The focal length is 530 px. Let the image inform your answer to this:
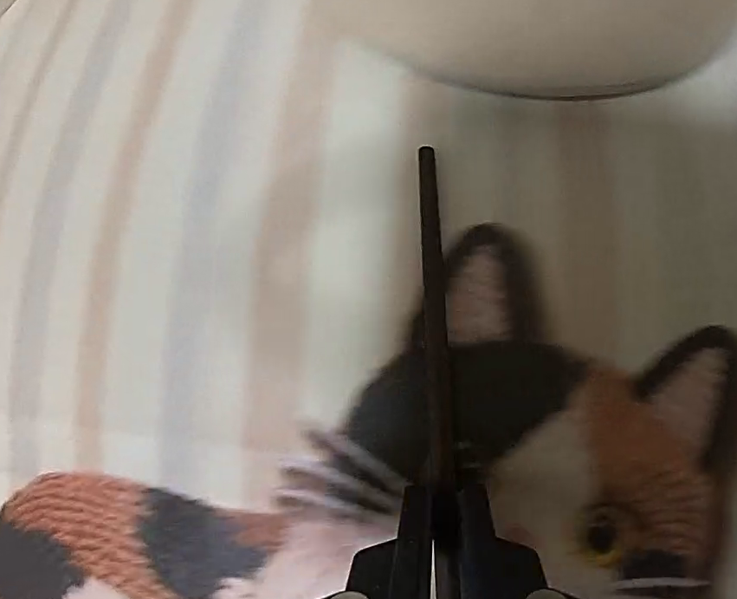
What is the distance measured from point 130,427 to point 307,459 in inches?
2.51

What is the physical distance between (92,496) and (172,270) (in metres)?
0.082

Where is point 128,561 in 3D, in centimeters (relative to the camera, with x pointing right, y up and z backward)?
(-8.4, -8.4, -15.0)

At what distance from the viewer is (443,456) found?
0.134 metres

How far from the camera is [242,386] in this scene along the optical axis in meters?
0.153

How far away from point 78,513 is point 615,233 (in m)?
0.198

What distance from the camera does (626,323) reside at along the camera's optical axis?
13.3 cm

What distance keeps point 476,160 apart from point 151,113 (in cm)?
12.5

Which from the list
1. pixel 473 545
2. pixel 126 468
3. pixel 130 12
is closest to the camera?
pixel 473 545

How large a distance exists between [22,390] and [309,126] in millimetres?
146

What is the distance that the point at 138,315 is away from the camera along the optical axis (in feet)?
0.547

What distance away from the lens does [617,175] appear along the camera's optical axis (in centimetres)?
14.2

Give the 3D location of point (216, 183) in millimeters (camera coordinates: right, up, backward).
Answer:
(-51, 39, -170)

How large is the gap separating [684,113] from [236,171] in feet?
0.480

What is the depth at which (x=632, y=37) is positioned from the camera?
0.134m

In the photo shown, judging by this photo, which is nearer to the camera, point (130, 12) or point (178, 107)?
point (178, 107)

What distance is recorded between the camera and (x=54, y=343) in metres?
0.174

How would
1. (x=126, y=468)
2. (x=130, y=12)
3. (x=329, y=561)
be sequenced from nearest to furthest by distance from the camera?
(x=329, y=561), (x=126, y=468), (x=130, y=12)

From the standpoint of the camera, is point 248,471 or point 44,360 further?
point 44,360

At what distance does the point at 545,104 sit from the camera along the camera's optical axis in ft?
0.498

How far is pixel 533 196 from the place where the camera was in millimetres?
146

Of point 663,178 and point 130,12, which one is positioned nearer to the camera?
point 663,178

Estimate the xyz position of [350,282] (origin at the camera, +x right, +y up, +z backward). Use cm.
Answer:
(-0.5, 0.5, -15.2)
